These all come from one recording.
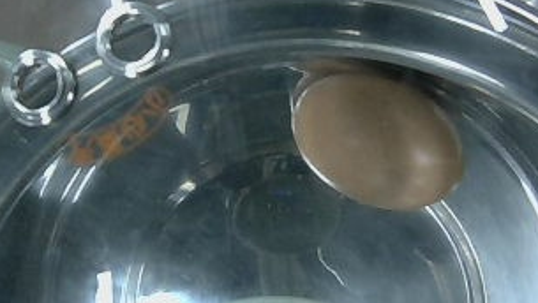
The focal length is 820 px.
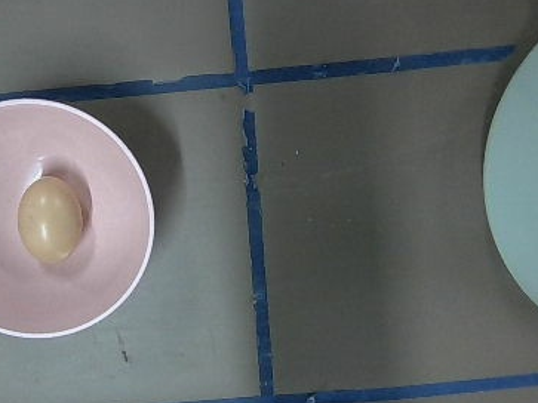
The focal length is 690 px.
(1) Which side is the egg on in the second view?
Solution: left
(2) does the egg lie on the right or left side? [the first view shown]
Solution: right
